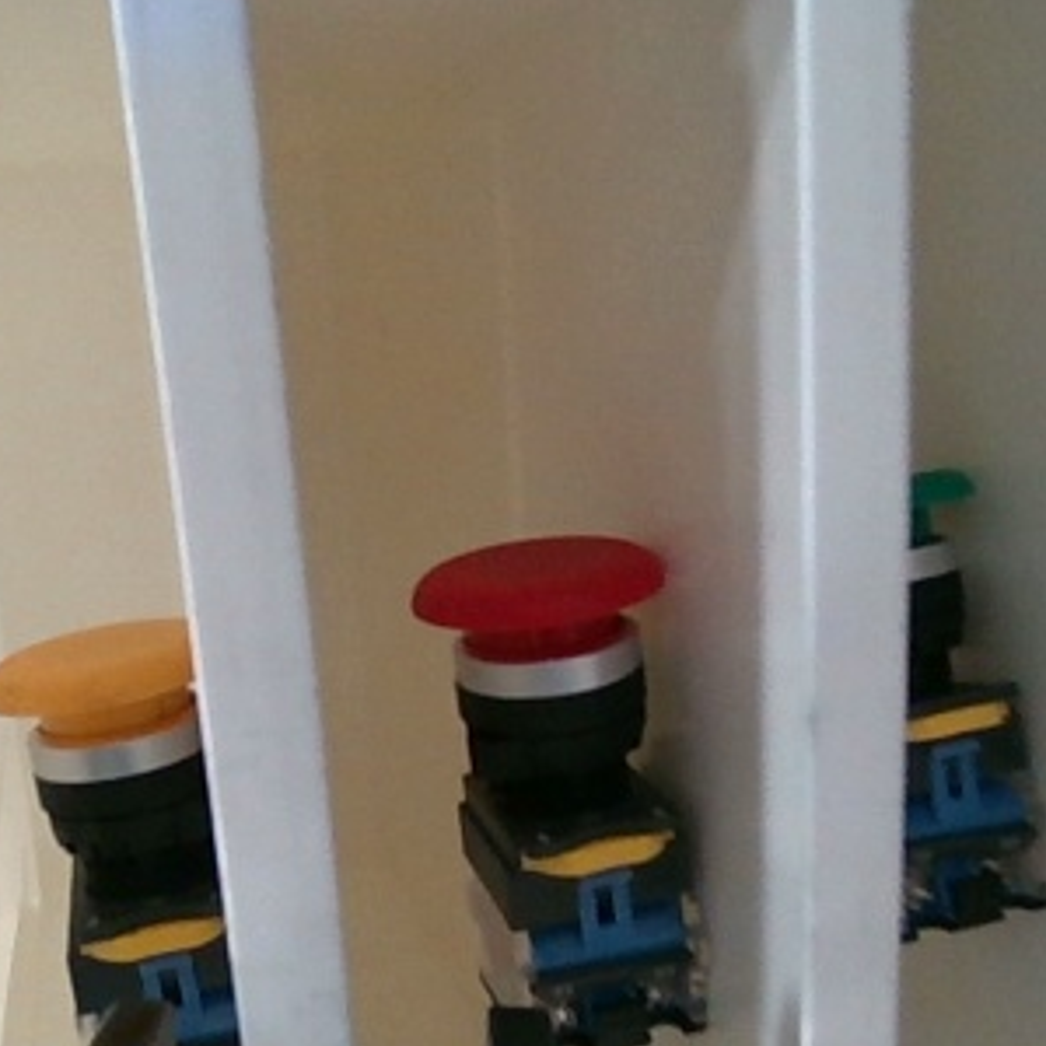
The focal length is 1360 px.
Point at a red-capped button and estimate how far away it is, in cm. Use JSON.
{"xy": [540, 599], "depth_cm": 20.1}
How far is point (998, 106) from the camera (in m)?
0.214
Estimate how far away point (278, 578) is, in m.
0.132
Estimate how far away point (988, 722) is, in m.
0.227
